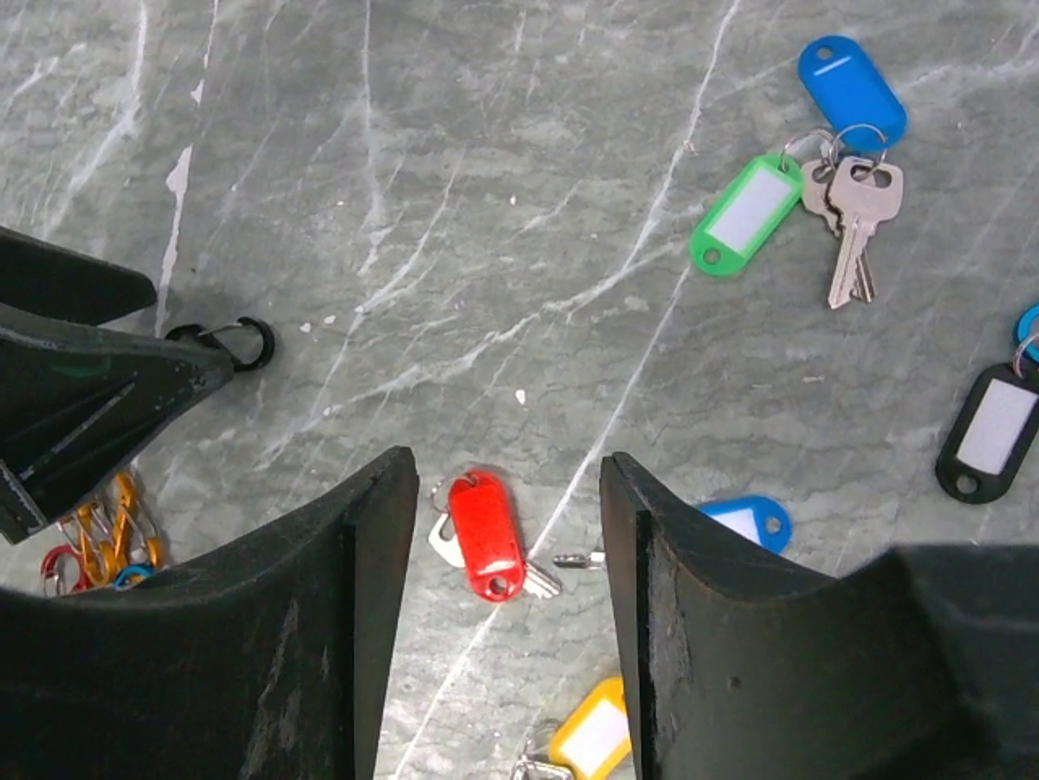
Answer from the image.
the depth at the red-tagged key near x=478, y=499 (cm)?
About 23.5 centimetres

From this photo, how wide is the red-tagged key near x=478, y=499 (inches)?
About 0.9 inches

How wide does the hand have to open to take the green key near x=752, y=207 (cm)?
About 2.2 centimetres

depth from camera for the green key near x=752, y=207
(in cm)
About 22.6 centimetres

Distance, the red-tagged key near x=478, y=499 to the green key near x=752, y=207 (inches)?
About 5.7 inches

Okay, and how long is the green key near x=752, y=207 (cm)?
About 4.9 centimetres

